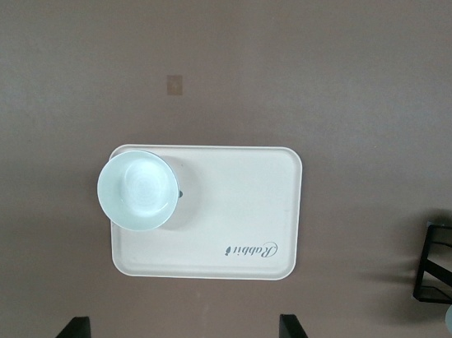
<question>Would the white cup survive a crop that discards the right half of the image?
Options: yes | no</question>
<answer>yes</answer>
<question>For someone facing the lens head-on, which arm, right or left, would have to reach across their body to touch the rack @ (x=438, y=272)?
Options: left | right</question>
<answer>right</answer>
